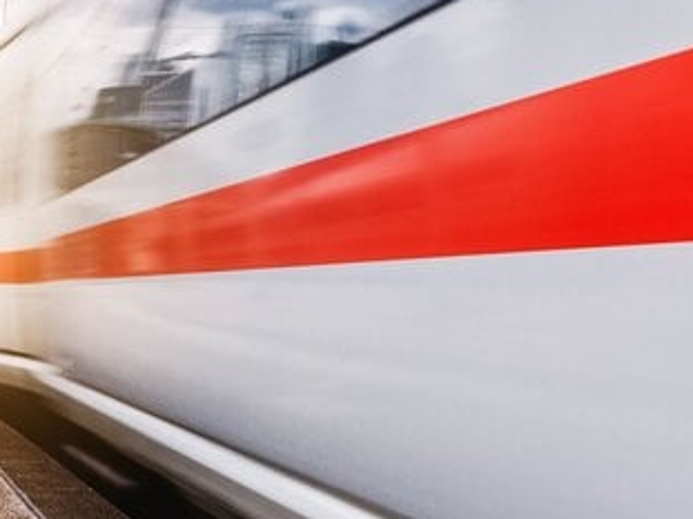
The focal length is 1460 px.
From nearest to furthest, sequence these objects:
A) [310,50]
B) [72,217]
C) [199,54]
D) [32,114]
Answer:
[310,50]
[199,54]
[72,217]
[32,114]

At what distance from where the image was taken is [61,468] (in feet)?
26.1

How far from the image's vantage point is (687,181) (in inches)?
85.3

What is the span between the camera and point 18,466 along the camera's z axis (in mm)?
7927

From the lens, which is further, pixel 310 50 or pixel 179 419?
pixel 179 419

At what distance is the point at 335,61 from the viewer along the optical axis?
3680 mm

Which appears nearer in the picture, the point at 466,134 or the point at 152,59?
the point at 466,134

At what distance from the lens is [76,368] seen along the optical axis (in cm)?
722

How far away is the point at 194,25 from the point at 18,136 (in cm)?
445

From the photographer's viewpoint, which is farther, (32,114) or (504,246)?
(32,114)

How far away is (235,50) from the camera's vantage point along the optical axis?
463 cm

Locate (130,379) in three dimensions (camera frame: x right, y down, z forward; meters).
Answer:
(-0.89, 0.50, 5.98)

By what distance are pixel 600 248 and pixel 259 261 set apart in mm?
1956

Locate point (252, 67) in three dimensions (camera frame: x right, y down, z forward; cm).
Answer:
(-28, -58, 443)

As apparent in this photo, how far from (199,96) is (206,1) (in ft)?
1.09

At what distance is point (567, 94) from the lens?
2.52 m

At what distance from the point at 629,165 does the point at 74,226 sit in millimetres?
5377

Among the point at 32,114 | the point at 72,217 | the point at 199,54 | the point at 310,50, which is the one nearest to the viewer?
the point at 310,50

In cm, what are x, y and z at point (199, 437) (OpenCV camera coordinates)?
(-49, 59, 487)

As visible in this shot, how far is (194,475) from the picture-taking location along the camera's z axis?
15.5ft

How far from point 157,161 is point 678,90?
3641mm

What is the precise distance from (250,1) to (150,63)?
147cm

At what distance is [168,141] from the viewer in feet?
18.1
